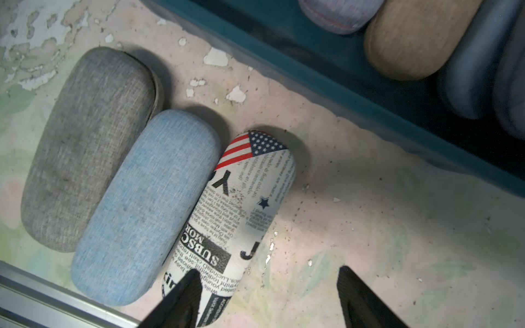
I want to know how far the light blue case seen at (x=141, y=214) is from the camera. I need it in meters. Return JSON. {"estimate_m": 0.137}
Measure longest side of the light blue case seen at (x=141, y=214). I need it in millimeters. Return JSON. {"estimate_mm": 153}
